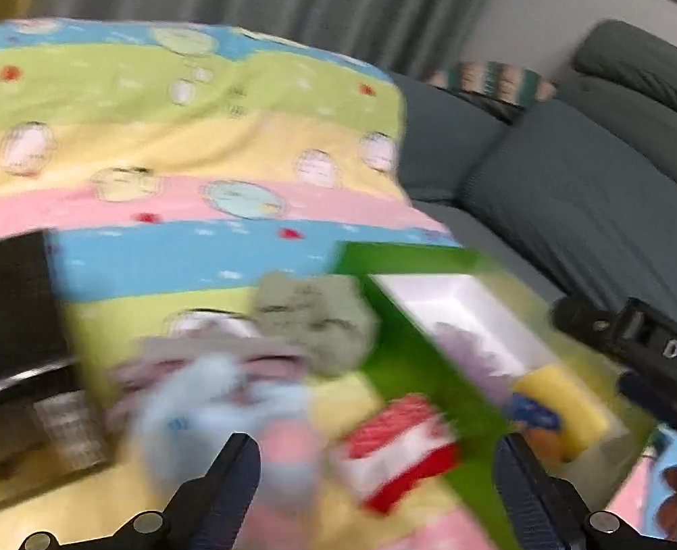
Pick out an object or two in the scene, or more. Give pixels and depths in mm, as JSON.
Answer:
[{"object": "grey-green cloth", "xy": [315, 313], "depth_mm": 296}, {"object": "pale blue plush", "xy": [227, 408], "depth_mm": 184}, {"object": "red-and-white sock", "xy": [403, 455], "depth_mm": 219}]

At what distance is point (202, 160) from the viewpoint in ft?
1.748

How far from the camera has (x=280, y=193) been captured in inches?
21.54

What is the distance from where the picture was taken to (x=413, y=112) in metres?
0.752

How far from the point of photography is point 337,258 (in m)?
0.331

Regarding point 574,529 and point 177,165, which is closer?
point 574,529

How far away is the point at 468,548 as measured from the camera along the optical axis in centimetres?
20.5

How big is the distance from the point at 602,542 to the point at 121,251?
39.9 centimetres

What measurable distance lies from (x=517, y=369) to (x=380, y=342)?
188 millimetres

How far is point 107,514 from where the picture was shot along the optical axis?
0.169 meters

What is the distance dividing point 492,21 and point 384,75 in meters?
0.851

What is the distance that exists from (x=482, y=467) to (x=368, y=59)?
4.170 ft

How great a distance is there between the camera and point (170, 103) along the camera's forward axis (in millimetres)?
505

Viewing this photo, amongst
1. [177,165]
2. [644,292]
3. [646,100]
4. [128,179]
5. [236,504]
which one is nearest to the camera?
[236,504]

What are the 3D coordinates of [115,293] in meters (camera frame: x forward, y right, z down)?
(0.309, -0.184, 0.010)

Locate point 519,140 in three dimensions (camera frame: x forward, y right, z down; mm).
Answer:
(813, 383, -304)

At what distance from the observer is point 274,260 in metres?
0.414

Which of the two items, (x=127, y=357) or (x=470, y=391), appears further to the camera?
(x=127, y=357)
